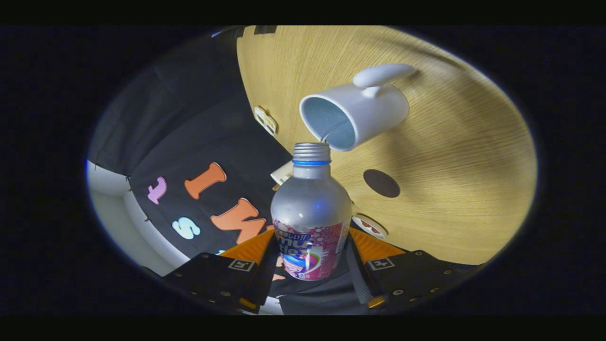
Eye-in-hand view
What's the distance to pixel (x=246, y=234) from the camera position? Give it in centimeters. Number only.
76.2
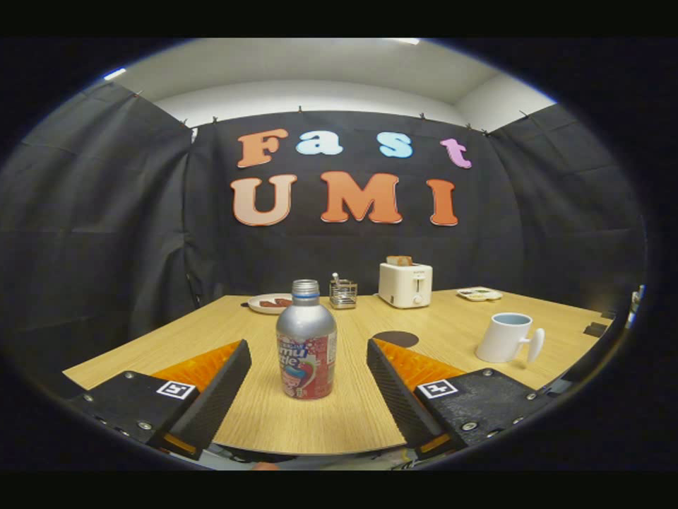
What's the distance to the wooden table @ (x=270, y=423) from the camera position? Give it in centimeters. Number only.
17.1
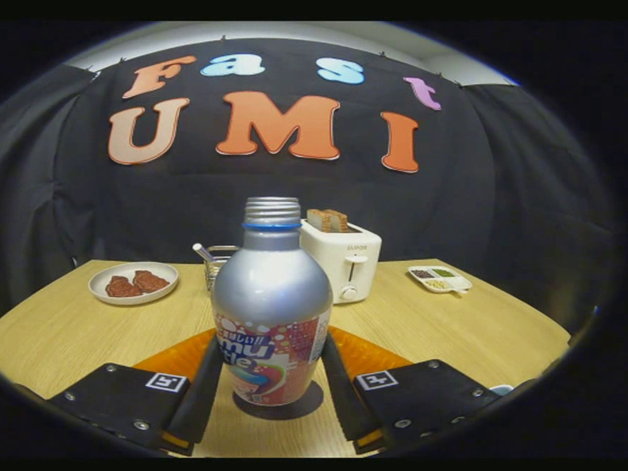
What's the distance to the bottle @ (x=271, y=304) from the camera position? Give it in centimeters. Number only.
8.9
